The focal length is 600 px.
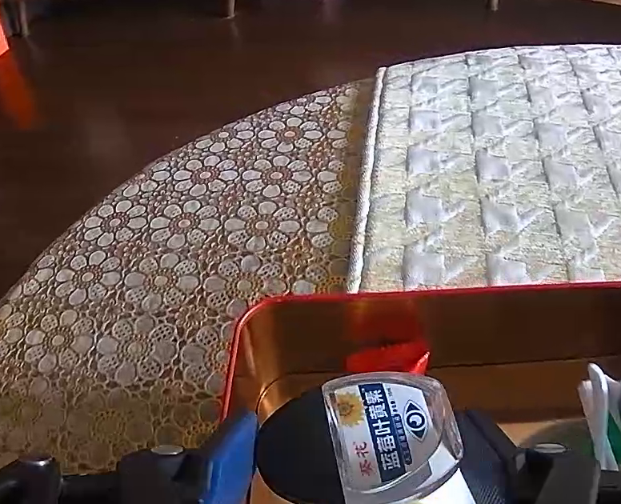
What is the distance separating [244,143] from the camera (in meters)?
0.41

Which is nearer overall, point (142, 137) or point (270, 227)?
point (270, 227)

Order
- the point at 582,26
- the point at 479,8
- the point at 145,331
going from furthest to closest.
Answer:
1. the point at 479,8
2. the point at 582,26
3. the point at 145,331

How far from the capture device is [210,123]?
4.386 feet

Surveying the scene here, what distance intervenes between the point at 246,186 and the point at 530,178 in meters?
0.17

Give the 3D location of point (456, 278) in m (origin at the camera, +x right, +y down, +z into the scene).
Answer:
(0.073, 0.013, 0.296)

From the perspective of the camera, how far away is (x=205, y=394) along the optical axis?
27.1cm

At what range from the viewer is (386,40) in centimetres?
153.2

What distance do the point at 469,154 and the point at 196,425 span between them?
23.2 cm

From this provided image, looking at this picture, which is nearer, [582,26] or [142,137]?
[142,137]

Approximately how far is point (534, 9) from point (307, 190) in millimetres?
1526

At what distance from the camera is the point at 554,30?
58.04 inches

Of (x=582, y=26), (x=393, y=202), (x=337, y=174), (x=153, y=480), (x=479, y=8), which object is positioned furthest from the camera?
(x=479, y=8)

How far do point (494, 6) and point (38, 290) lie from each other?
63.52 inches

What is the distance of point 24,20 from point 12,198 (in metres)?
1.00

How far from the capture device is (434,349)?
236 mm

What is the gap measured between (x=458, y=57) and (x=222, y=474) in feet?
1.40

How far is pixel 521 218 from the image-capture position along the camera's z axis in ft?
1.06

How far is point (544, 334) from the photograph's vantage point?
0.23 meters

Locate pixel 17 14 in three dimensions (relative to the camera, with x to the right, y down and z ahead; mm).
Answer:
(-1061, -851, 1852)

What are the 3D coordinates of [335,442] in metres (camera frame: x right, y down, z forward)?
(0.006, 0.045, 0.136)

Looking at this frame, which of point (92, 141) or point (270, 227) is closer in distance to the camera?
point (270, 227)

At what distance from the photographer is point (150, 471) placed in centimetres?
9.1
